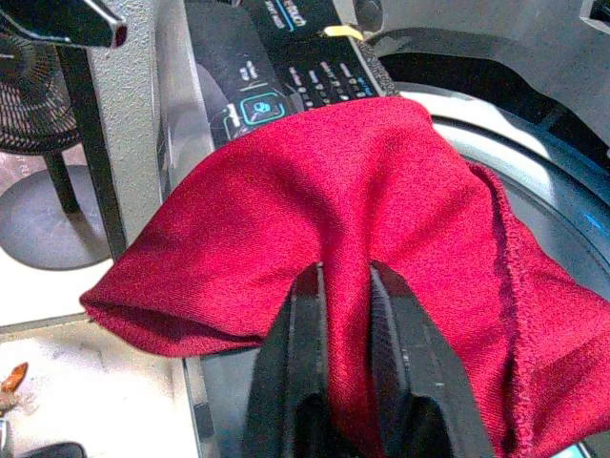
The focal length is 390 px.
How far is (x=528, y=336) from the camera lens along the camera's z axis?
0.099 meters

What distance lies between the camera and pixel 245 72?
176mm

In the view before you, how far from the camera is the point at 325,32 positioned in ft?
0.614

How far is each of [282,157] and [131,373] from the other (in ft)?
2.547

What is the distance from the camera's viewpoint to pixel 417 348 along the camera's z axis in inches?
2.87

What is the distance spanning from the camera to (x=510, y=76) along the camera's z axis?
38.5 cm

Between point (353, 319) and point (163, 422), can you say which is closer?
point (353, 319)

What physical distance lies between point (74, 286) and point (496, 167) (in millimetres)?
774

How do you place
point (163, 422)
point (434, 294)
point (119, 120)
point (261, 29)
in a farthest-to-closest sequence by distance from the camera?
point (163, 422), point (119, 120), point (261, 29), point (434, 294)

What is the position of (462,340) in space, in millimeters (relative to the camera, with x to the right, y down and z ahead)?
(41, 30, 100)

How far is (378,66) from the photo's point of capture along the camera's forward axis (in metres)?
0.178

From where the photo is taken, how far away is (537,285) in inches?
4.33

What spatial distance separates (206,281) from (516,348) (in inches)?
3.31

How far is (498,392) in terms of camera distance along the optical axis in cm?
9.4

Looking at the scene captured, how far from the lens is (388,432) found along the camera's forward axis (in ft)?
0.237

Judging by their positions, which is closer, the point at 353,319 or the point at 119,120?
the point at 353,319

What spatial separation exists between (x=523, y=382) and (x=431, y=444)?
44 mm

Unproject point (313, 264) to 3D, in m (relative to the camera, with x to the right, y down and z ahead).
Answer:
(0.002, 0.011, 0.102)

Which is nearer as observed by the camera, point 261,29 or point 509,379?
point 509,379

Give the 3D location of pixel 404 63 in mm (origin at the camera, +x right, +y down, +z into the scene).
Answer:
(91, -148, 353)

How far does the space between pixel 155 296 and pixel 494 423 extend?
0.318ft

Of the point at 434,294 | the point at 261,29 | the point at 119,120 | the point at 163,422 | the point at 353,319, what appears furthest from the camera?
the point at 163,422

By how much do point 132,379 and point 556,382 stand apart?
794 millimetres
